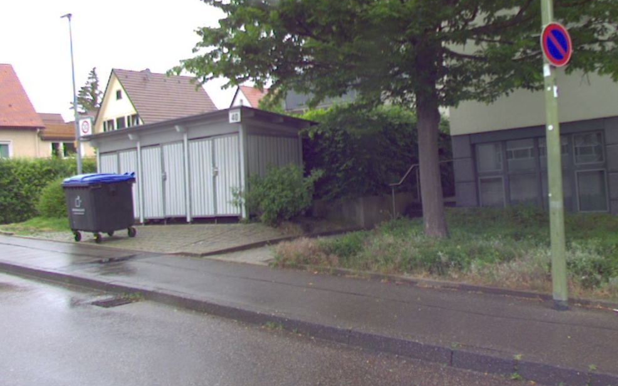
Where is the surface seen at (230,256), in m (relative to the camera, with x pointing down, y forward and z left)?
(0.99, 10.13, 1.25)

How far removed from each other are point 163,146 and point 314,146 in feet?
15.4

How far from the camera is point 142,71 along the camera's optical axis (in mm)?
58164

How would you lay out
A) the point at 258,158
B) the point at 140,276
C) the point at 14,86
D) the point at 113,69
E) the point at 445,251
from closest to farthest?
the point at 445,251 → the point at 258,158 → the point at 140,276 → the point at 14,86 → the point at 113,69

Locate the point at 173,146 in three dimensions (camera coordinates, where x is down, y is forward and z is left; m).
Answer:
(-1.01, 13.90, 3.01)

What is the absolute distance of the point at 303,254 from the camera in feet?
27.7

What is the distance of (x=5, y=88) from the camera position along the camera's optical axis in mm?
45866

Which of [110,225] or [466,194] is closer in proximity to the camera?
[110,225]

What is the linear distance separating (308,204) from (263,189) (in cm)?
91

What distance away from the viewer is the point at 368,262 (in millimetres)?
7976

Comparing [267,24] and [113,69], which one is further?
[113,69]

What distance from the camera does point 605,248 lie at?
7261 mm

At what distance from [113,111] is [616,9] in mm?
51905

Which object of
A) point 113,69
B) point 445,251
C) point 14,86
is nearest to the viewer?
point 445,251

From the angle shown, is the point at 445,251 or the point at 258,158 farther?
the point at 258,158

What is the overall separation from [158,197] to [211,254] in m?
4.73

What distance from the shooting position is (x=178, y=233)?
41.1 ft

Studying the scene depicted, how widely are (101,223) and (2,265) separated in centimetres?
225

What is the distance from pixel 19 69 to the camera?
50410 mm

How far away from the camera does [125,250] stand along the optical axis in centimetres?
1143

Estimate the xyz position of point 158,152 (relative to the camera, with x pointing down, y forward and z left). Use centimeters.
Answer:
(-90, 1429, 340)

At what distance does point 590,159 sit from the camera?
11815 millimetres

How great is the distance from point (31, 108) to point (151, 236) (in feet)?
124
